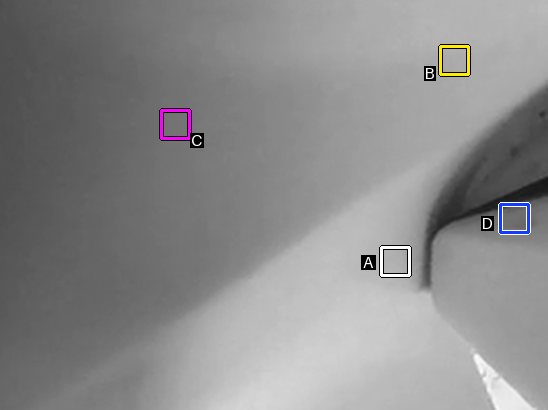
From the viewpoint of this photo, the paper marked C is 0.09 metres away.
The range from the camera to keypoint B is 0.12 metres.
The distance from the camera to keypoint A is 0.12 metres.
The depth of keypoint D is 0.12 metres.
